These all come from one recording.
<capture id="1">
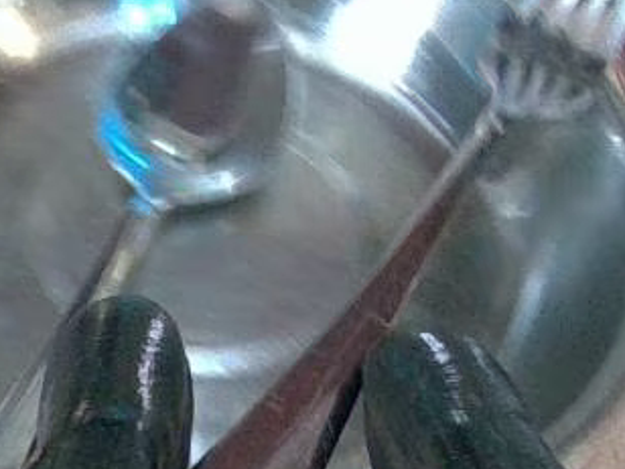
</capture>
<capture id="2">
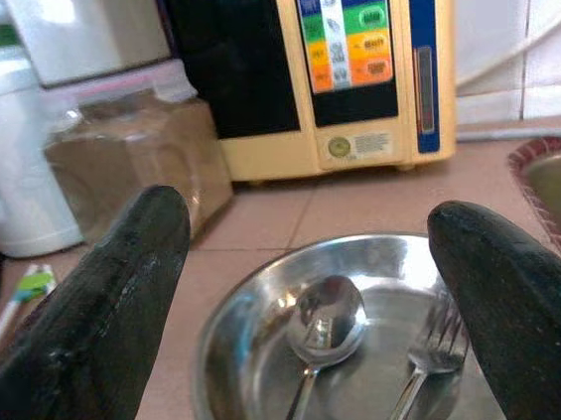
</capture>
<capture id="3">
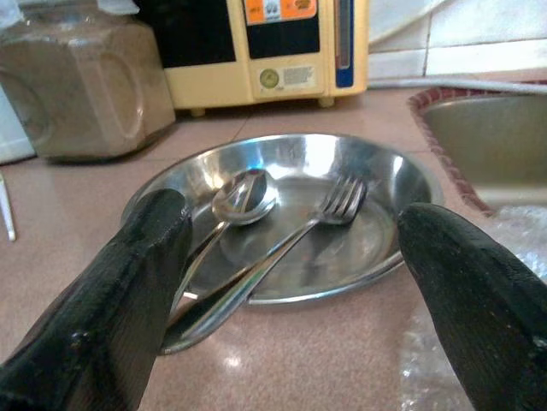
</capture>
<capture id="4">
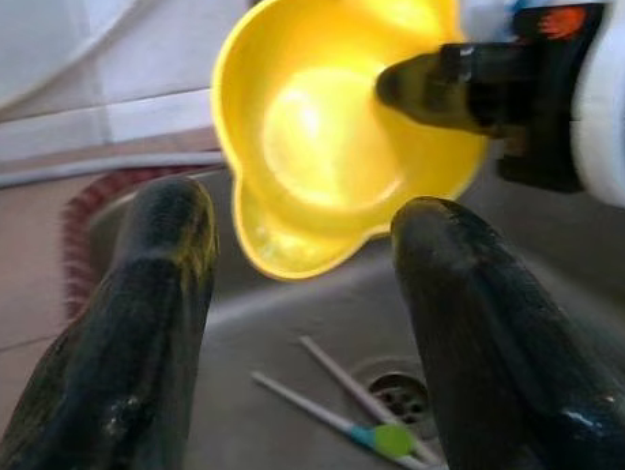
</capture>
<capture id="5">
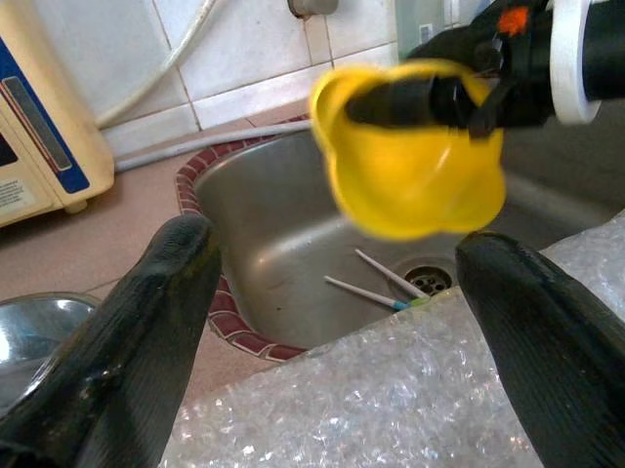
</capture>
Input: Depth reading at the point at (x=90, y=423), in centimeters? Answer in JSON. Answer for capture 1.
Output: {"value_cm": 7.0}
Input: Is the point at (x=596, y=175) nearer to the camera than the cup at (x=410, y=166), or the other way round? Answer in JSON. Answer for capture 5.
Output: {"value": "cup at (x=410, y=166)"}
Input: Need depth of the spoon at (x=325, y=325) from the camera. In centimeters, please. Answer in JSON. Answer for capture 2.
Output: {"value_cm": 21.0}
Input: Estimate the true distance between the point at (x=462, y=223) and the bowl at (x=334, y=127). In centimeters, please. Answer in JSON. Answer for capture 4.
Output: {"value_cm": 16.7}
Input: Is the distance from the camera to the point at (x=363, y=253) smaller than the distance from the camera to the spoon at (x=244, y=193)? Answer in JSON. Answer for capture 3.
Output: {"value": true}
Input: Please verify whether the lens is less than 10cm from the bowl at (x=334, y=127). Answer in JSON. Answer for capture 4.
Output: {"value": false}
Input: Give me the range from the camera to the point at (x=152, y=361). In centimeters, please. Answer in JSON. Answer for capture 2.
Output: {"value_cm": 8.1}
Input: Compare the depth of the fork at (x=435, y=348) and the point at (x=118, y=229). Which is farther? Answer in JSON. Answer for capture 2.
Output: {"value": "fork at (x=435, y=348)"}
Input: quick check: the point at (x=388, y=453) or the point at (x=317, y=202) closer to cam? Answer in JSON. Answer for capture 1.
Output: {"value": "point at (x=388, y=453)"}
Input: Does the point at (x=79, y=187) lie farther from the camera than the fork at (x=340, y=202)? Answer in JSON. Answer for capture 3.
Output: {"value": true}
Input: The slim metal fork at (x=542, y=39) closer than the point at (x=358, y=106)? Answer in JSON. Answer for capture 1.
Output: {"value": true}
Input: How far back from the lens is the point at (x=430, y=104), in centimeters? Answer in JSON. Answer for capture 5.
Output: {"value_cm": 21.7}
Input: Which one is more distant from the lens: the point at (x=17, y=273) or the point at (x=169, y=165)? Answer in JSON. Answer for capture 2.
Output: {"value": "point at (x=17, y=273)"}
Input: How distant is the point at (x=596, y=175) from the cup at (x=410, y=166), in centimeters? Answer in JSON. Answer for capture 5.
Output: {"value_cm": 28.0}
